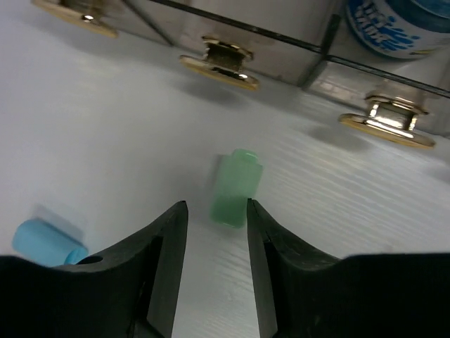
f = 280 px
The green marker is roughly 0.02 m across.
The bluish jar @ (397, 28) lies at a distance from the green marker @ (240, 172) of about 0.10 m.
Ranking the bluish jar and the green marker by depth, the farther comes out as the green marker.
